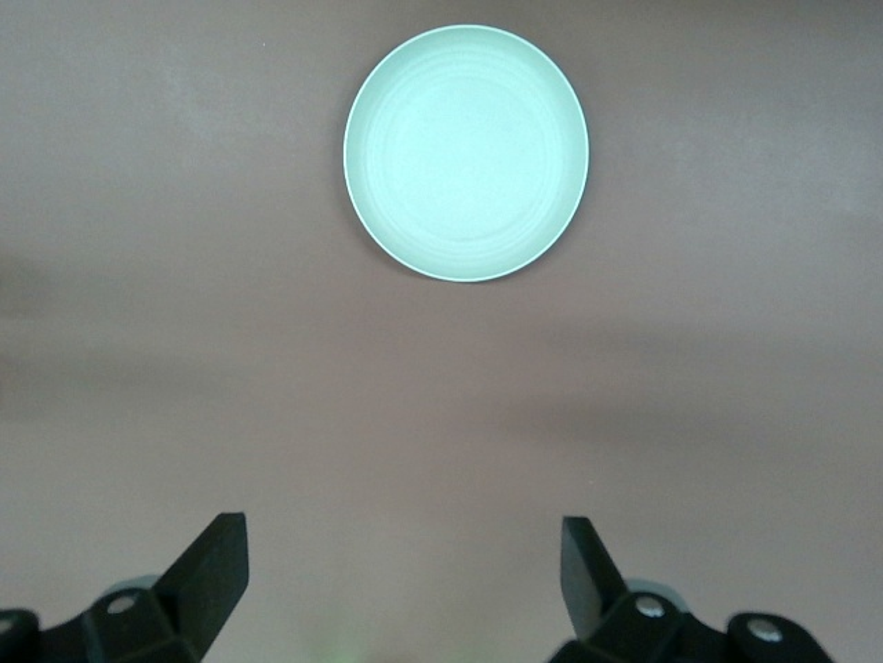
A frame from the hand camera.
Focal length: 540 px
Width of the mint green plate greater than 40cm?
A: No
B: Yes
A
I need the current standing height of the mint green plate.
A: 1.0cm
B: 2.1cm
B
